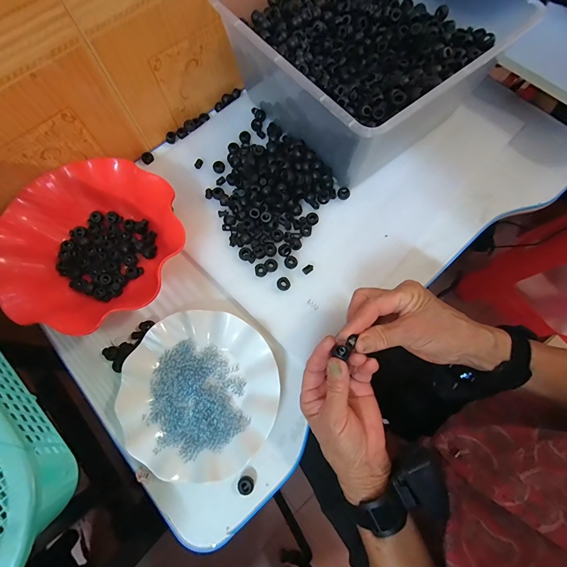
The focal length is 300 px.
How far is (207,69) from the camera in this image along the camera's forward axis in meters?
0.456

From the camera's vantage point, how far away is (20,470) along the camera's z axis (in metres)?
0.174

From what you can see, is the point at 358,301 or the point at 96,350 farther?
the point at 96,350

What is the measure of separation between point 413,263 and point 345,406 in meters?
0.229

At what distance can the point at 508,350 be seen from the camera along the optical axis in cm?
29.4

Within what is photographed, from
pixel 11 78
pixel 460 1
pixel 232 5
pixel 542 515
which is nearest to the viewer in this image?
pixel 542 515

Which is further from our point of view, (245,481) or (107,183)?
(107,183)

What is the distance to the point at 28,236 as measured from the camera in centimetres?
39.5

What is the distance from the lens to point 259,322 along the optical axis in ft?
1.288

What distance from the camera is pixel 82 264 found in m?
0.412

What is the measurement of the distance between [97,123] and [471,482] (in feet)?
2.003

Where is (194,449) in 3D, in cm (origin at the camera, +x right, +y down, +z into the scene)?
(-10.0, 18.6, 34.0)

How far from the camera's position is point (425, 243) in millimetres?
428

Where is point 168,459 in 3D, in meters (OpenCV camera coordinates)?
(-0.126, 0.193, 0.333)

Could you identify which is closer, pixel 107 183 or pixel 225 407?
pixel 225 407

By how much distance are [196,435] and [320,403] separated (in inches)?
5.81

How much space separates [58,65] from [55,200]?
15.9 cm

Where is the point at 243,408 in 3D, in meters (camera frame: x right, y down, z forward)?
(-0.048, 0.148, 0.358)

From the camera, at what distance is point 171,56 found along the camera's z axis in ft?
1.336

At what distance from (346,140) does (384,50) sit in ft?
0.755

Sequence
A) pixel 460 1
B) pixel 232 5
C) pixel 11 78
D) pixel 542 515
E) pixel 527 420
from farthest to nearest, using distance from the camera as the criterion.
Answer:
pixel 460 1 → pixel 232 5 → pixel 527 420 → pixel 11 78 → pixel 542 515

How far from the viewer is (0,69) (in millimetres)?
303

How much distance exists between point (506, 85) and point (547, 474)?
59.7 cm
